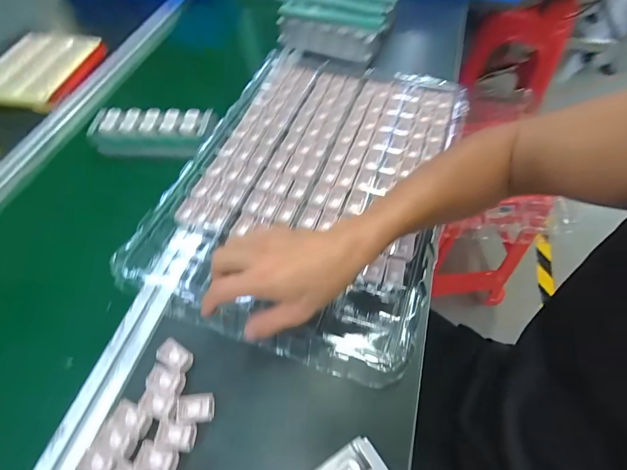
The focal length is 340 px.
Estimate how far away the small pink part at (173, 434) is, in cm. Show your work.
Edges: (155, 432), (195, 439)
Real size ≈ 3.8 cm
Size in the image = √((195 - 155)² + (439 - 432)²) = 41 px
Depth = focal length · real size / size in the image = 340 · 3.8 / 41 = 31.5 cm
